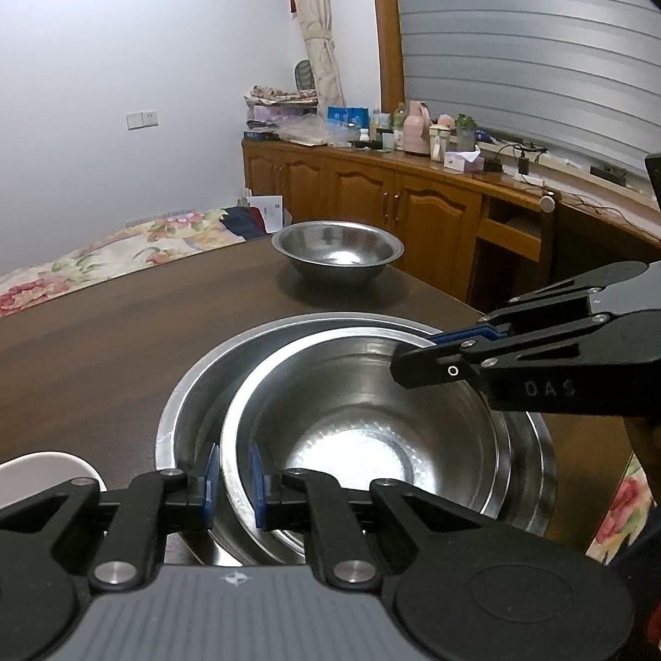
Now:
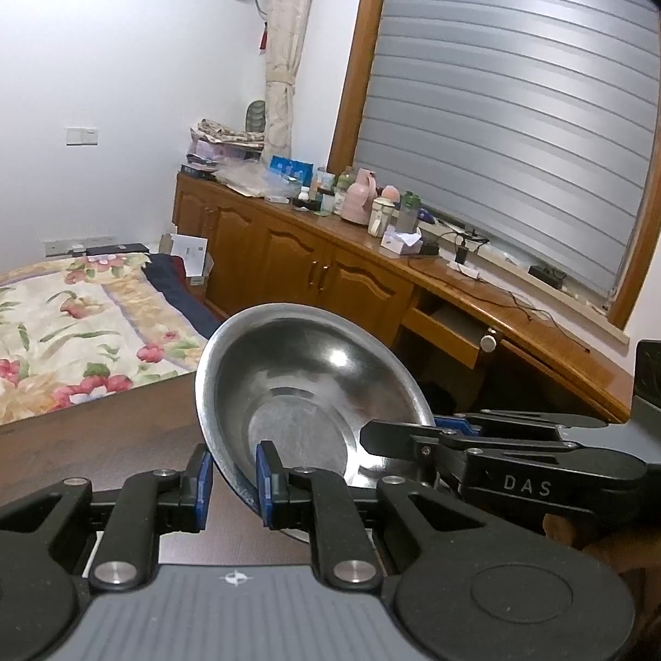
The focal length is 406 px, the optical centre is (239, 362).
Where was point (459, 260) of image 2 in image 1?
[523, 171]
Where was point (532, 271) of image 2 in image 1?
[593, 171]
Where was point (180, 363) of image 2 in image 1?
hidden
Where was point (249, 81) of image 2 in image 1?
[291, 47]
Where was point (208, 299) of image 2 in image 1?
hidden
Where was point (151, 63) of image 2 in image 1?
[192, 44]
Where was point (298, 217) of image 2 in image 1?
[362, 155]
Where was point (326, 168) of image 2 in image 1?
[381, 110]
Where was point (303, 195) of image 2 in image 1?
[364, 136]
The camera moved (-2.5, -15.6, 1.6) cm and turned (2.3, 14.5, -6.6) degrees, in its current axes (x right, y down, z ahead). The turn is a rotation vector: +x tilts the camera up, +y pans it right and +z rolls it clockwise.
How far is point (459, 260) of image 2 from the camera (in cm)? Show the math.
Same point in image 1: (523, 171)
Lens distortion: too large to triangulate
Estimated depth ≈ 130.8 cm
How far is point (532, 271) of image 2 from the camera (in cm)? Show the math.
Same point in image 1: (593, 171)
Lens distortion: too large to triangulate
Estimated depth ≈ 115.6 cm
